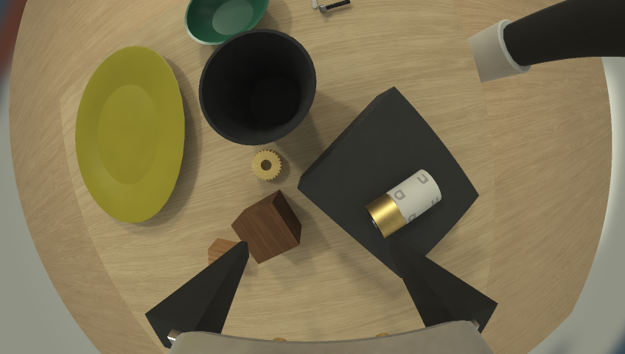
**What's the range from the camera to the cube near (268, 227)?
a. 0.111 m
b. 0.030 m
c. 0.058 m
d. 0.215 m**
d. 0.215 m

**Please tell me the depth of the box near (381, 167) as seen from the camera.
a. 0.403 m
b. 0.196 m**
b. 0.196 m

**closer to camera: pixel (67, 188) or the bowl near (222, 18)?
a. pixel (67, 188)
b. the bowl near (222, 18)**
b. the bowl near (222, 18)

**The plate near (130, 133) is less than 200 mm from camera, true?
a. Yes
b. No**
b. No

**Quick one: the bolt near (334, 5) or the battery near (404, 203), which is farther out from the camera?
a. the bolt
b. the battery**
a. the bolt

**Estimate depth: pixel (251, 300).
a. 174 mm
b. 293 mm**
b. 293 mm

